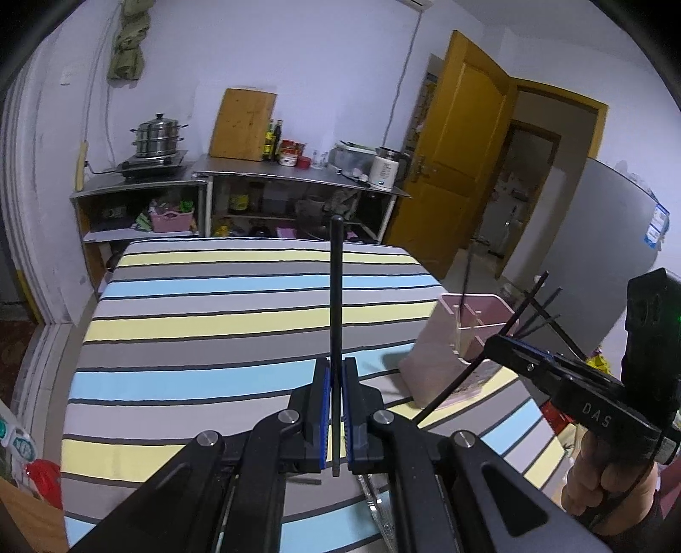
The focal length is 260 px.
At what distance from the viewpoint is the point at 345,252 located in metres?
0.666

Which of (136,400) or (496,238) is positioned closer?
(136,400)

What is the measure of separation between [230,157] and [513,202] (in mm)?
3931

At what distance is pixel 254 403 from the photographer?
0.290m

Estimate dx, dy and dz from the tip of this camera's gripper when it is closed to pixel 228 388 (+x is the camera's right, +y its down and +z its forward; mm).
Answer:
(-137, 80, 164)

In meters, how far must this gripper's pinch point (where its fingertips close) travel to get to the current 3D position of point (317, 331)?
0.285

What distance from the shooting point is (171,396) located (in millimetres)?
257

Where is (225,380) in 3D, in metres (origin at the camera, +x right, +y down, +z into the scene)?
(-0.144, 0.107, 0.302)

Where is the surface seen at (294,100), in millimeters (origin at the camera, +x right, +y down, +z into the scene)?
(-263, -1195, 1243)

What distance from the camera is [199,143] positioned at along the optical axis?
1.199m

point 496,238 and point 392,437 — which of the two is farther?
point 496,238

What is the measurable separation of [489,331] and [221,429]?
0.381m

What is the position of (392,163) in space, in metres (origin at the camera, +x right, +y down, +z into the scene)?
(0.300, -0.731, 1.271)

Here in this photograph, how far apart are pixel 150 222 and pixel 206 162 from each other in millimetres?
433

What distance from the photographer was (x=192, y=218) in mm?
1086

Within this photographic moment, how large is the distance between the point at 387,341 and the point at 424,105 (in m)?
1.766

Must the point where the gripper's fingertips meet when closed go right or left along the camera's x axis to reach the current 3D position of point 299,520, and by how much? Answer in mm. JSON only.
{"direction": "left", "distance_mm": 38}

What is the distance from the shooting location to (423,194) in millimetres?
1588

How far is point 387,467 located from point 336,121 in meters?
1.802

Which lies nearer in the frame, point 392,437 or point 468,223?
point 392,437

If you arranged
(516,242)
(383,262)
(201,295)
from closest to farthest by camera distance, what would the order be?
(201,295) < (383,262) < (516,242)

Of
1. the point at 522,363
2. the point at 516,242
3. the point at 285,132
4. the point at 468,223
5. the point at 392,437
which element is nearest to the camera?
the point at 392,437

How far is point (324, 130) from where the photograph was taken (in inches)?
56.44

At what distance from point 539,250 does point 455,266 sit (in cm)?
108.4

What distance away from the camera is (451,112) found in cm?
123.5

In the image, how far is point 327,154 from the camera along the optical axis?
1534mm

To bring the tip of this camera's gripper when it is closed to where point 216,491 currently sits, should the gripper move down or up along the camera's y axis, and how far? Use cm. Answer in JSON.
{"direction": "down", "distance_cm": 1.8}
